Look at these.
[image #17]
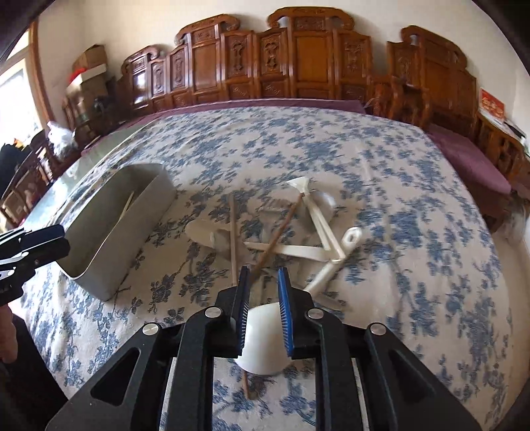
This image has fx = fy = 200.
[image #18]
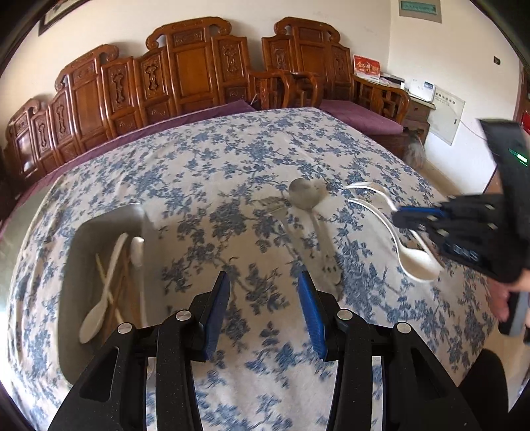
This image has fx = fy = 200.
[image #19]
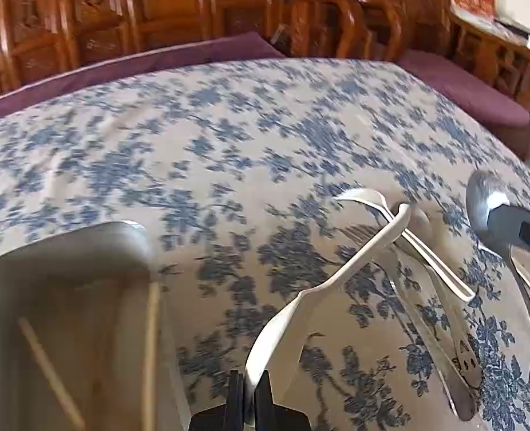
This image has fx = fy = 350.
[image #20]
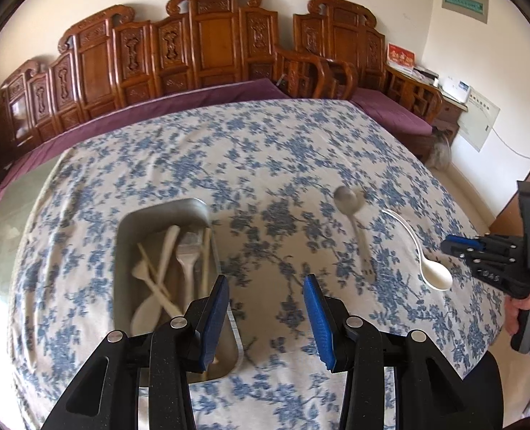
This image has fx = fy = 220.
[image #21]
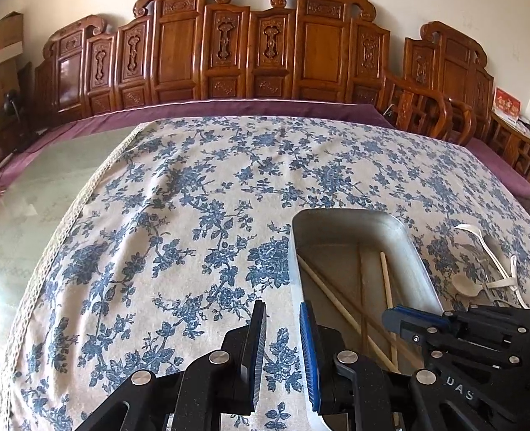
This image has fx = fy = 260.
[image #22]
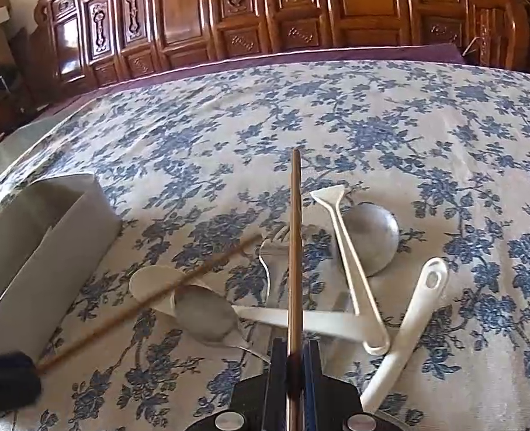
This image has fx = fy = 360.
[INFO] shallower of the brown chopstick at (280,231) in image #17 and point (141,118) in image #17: The brown chopstick at (280,231) in image #17
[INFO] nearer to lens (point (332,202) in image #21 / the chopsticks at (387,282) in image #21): The chopsticks at (387,282) in image #21
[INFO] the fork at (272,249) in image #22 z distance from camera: 9.6 inches
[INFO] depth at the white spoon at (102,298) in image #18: 6.9 inches
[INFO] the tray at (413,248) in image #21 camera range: 8.7 inches
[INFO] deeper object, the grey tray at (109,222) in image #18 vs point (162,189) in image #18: Point (162,189) in image #18
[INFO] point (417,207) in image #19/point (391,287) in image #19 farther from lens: Point (417,207) in image #19
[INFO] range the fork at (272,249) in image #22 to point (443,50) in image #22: 40.0 inches
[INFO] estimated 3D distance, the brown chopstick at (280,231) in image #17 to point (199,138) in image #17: 14.0 inches
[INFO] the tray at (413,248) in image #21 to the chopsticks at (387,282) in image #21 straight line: 2.0 inches
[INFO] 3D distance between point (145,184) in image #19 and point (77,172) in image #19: 3.6 inches
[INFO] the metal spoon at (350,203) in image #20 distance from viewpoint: 13.5 inches
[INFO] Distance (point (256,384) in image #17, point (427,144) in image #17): 23.8 inches
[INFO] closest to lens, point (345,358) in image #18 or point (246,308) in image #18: Point (345,358) in image #18
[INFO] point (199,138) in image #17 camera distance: 17.6 inches
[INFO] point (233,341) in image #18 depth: 6.5 inches
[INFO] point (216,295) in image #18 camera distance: 4.0 inches
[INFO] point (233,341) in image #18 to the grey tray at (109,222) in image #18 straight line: 8.5 inches
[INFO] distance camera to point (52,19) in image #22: 58.0 inches
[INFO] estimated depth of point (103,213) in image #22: 11.0 inches
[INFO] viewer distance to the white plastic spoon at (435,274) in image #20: 10.2 inches
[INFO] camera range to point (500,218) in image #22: 8.7 inches
